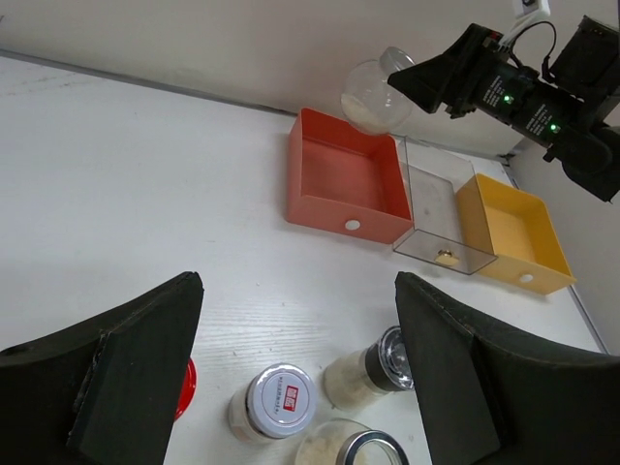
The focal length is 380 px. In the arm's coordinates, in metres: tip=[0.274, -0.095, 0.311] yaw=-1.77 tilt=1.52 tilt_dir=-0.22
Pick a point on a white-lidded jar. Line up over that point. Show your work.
White-lidded jar: pixel (274, 407)
Spot straight below the gripper: (191, 417)
Gap right in the picture ≈ 0.058 m
Gap up in the picture ≈ -0.003 m
Picture right, in the arm's axes = (cos(yaw), sin(yaw)) = (cos(-1.77), sin(-1.77)) = (-0.198, -0.980)
Picture up, in the arm's axes = (-sin(yaw), cos(yaw)) = (0.980, -0.198)
Move = gap right × picture right + gap up × picture up = 0.058 × (-0.198, -0.980) + (-0.003) × (0.980, -0.198) = (-0.014, -0.056) m
Target = tip + move = (0.274, -0.095) + (-0.014, -0.056) = (0.260, -0.151) m
Distance to move = √((-0.014)² + (-0.056)²) = 0.058 m
Lined up before the move (within 0.02 m)? 0.058 ≥ 0.02, so no
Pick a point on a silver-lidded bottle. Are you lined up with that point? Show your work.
Silver-lidded bottle: pixel (362, 377)
Spot straight below the gripper: (191, 417)
Gap right in the picture ≈ 0.152 m
Gap up in the picture ≈ 0.035 m
Picture right, in the arm's axes = (cos(yaw), sin(yaw)) = (cos(-1.77), sin(-1.77)) = (-0.198, -0.980)
Picture up, in the arm's axes = (-sin(yaw), cos(yaw)) = (0.980, -0.198)
Move = gap right × picture right + gap up × picture up = 0.152 × (-0.198, -0.980) + 0.035 × (0.980, -0.198) = (0.004, -0.156) m
Target = tip + move = (0.274, -0.095) + (0.004, -0.156) = (0.278, -0.251) m
Distance to move = √(0.004² + (-0.156)²) = 0.156 m
Lined up (within 0.02 m)? 0.156 ≥ 0.02, so no
